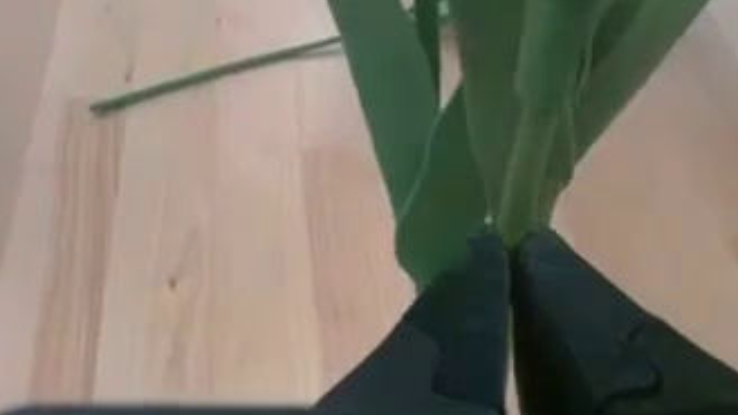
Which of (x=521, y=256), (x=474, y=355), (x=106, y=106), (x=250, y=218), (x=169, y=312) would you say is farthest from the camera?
(x=106, y=106)

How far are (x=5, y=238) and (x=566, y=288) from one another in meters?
0.332

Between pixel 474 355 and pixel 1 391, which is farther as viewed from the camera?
pixel 1 391

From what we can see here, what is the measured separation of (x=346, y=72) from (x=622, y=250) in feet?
0.643

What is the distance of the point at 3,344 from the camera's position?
0.321 m

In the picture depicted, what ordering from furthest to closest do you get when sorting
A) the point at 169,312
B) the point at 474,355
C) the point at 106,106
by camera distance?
the point at 106,106 > the point at 169,312 > the point at 474,355

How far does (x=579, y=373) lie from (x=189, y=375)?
0.276 meters

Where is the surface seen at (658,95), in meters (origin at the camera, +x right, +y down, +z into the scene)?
(0.197, -0.076, 0.475)

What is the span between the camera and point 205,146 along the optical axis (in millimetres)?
401

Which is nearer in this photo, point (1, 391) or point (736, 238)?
point (1, 391)

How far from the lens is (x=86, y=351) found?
1.057ft

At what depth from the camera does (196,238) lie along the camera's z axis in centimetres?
36.3

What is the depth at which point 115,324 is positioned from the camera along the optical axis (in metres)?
0.331

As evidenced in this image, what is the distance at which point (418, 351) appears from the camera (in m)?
0.069

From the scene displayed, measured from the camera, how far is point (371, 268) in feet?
1.192

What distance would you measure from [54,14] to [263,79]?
0.138m

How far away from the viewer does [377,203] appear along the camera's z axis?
389 millimetres

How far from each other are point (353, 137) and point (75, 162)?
0.479ft

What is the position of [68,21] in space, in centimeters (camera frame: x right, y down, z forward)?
(-18.3, -11.5, 45.4)

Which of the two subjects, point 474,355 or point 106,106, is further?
point 106,106

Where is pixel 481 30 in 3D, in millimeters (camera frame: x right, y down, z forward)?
(18, -29, 115)

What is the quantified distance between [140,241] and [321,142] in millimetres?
111

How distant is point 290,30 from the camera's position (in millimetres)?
472
